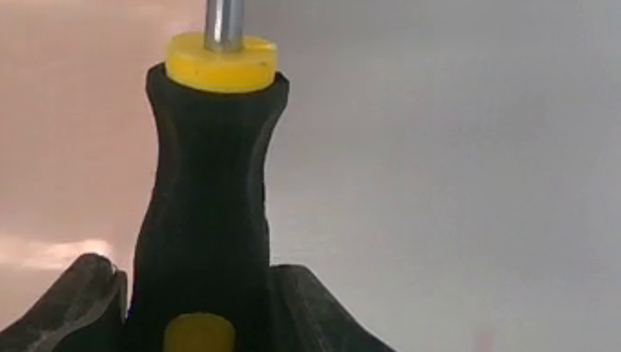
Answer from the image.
Point to the screwdriver, then give the depth in inches. Answer: (x=199, y=265), 4.6 in
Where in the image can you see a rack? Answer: This image doesn't seem to have a rack in it.
Say the depth of the spot at (x=587, y=232). Use inches. Answer: 14.3 in.
